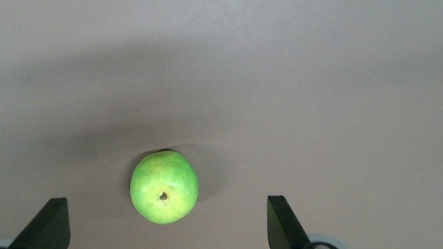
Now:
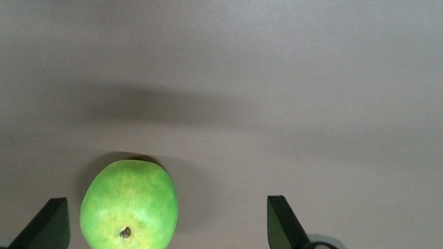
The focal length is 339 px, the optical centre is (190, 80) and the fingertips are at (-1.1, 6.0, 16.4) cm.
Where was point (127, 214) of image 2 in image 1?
[160, 183]
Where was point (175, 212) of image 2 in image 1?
[194, 175]
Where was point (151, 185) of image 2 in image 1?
[171, 161]
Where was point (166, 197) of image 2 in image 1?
[183, 167]
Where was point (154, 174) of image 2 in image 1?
[172, 155]
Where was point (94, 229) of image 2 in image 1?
[142, 199]
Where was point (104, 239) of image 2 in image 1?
[150, 205]
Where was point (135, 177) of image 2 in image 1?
[159, 160]
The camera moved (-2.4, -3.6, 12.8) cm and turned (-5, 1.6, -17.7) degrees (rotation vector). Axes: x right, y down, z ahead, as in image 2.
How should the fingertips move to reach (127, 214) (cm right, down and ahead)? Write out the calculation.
In image 1: (160, 183)
Lens distortion: small
Without the rotation = (160, 183) rotated by (5, -1.6, 17.7) degrees = (126, 137)
Parallax in y = 137 − 214 = -77 px
Pixels from centre = 137 − 80 = 57 px
Depth = (focal length × move down − pixels from centre × move ahead) ÷ parallax = (339 × (-3.6) − 57 × 12.8) ÷ (-77) = (-1220.4 − 729.6) ÷ (-77) = -1950 ÷ (-77) = 25.3 cm
Right of the camera = (x − centre x) × depth ÷ focal length = (127 − 190) × 25.3 ÷ 339 = -4.7 cm
Down from the camera = (y − centre y) × depth ÷ focal length = (214 − 80) × 25.3 ÷ 339 = 10.0 cm
Offset = (right, down, depth) − fingertips = (-4.7, 10.0, 25.3) − (-1.1, 6.0, 16.4) = (-3.6, 4.0, 8.9) cm
Between the fingers? no
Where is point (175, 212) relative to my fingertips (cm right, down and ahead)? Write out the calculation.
In image 1: (194, 175)
Lens distortion: small
Without the rotation = (194, 175) rotated by (5, -1.6, 17.7) degrees = (161, 140)
Parallax in y = 140 − 212 = -72 px
Pixels from centre = 140 − 80 = 60 px
Depth = (focal length × move down − pixels from centre × move ahead) ÷ parallax = (339 × (-3.6) − 60 × 12.8) ÷ (-72) = (-1220.4 − 768) ÷ (-72) = -1988.4 ÷ (-72) = 27.6 cm
Right of the camera ≈ -1.2 cm
Down from the camera ≈ 10.9 cm
Offset = (right, down, depth) − fingertips = (-1.2, 10.9, 27.6) − (-1.1, 6.0, 16.4) = (-0.1, 4.9, 11.2) cm
Between the fingers? no
